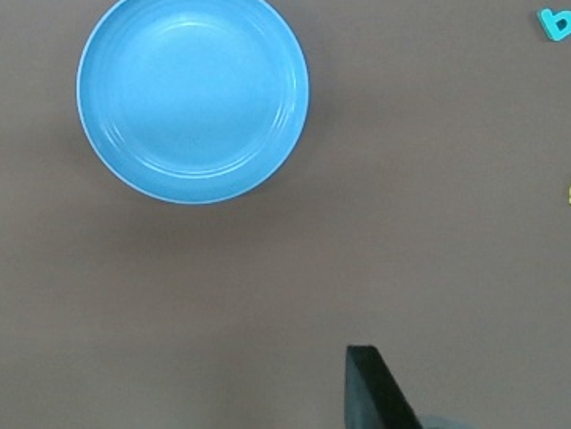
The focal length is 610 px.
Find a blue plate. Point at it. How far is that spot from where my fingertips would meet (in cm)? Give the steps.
Where the fingertips would meet: pixel (168, 358), depth ≈ 16.4 cm
Blue plate: pixel (193, 82), depth ≈ 53.4 cm
Ahead = object depth − fingertip depth = 53.4 − 16.4 = 37.0 cm
Right of the fingertips ≈ -0.2 cm
Down from the fingertips ≈ -10.3 cm
Distance = √(ahead² + right² + down²) = √(37.0² + (-0.2)² + (-10.3)²) = 38.4 cm
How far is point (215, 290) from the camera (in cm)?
58.6
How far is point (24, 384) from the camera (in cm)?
61.0
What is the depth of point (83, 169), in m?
0.557
